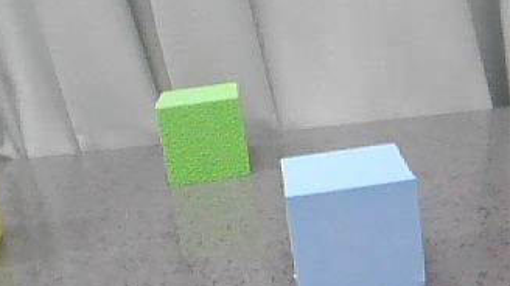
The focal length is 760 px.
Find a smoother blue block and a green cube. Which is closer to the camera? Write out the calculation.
Smoother blue block: pixel (353, 213), depth: about 33.9 cm
Green cube: pixel (204, 143), depth: about 56.2 cm
Depths: 33.9 < 56.2
Closer: smoother blue block
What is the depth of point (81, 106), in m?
0.685
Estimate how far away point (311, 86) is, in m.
0.697
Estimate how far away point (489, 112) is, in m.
0.676
